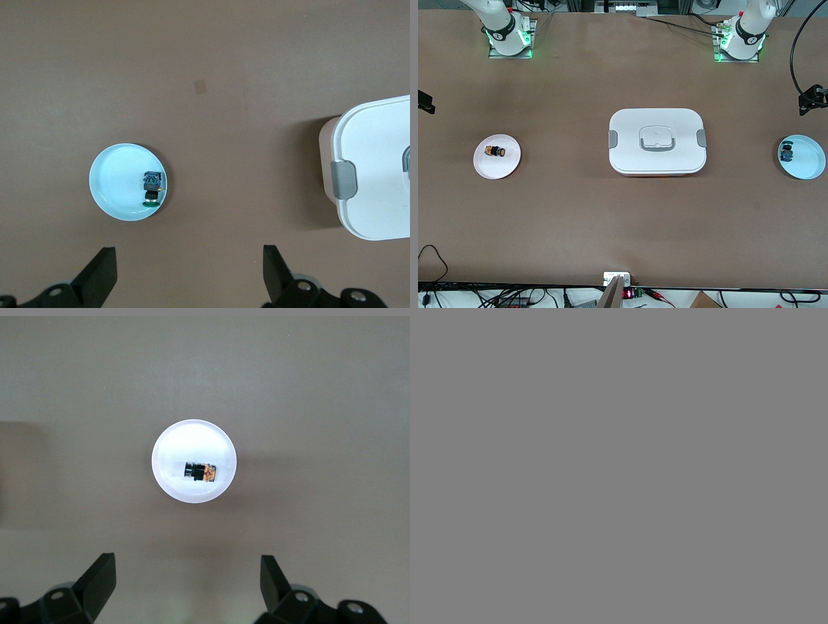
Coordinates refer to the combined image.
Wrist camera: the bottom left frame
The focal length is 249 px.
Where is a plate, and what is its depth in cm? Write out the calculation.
Pixel: (194, 441)
Opposite edges: (151, 461), (236, 461)
Size in pixels = 236 − 151 = 85 px
Real size ≈ 18.7 cm
Distance = focal length × real size ÷ size in pixels = 249 × 18.7 ÷ 85 = 54.8 cm
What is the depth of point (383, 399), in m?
0.528
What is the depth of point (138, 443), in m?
0.555
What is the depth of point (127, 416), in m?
0.543
